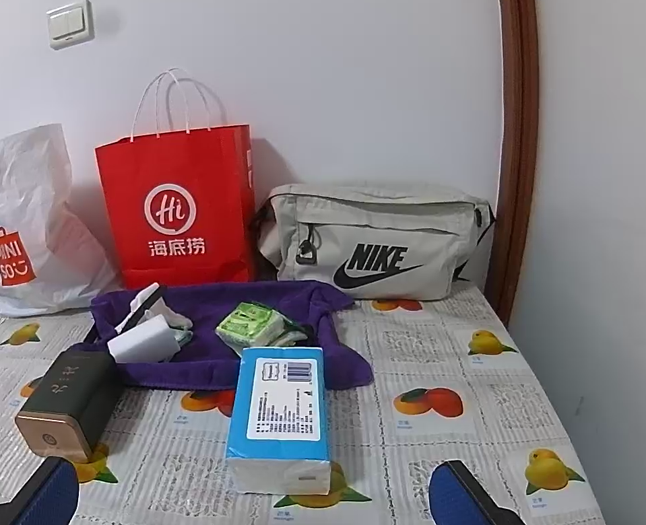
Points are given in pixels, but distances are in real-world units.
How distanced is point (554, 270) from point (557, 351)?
140mm

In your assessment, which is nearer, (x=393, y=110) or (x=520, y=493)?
(x=520, y=493)

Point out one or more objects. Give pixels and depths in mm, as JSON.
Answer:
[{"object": "white block", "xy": [145, 342], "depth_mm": 464}, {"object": "blue tissue pack", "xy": [280, 416], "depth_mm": 355}, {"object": "green tissue pack", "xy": [246, 322], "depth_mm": 496}, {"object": "purple cloth", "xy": [280, 295], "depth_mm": 652}]

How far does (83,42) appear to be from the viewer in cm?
60.4

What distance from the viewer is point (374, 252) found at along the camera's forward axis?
2.128 feet

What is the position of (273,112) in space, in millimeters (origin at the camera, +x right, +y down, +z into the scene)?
(-78, -270, 703)

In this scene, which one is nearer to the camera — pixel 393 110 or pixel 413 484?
pixel 413 484

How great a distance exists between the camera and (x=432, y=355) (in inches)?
21.51

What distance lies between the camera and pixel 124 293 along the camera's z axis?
2.029 feet

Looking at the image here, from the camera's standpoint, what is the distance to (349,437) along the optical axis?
0.41m

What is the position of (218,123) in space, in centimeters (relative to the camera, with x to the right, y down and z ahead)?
(-17.6, -25.4, 70.1)

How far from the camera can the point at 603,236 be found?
0.53 meters

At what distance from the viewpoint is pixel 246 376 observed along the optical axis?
1.332 feet

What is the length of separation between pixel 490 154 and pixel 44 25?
0.89 m

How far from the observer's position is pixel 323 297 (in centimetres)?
63.2

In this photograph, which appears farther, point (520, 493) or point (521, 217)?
point (521, 217)

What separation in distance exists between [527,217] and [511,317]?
217 mm

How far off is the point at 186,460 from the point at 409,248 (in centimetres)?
45.3
